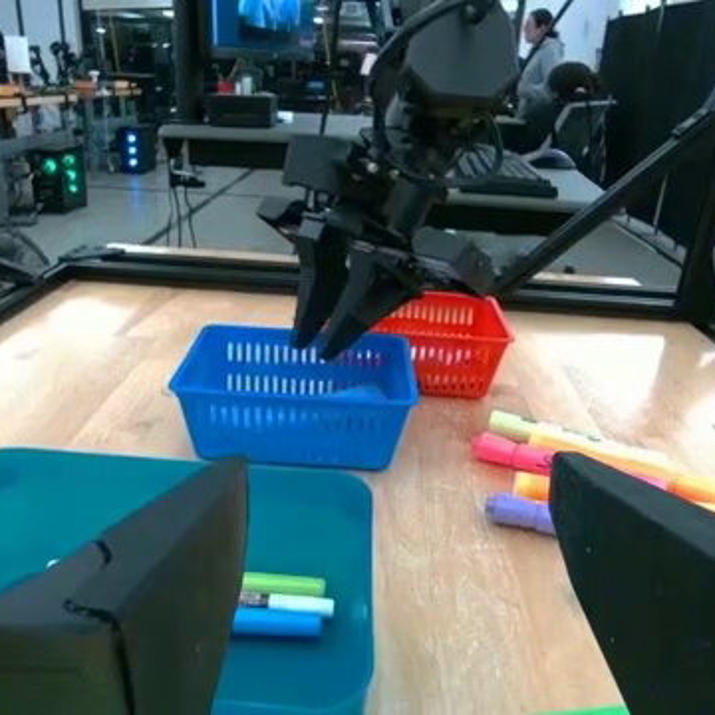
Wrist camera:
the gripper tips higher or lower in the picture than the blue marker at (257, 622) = higher
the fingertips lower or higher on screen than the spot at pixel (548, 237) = lower
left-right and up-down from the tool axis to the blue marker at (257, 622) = 0.05 m to the left, 0.15 m down
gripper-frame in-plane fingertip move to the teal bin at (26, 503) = 0.16 m to the left, 0.12 m down
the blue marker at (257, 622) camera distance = 0.29 m
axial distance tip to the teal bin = 0.17 m
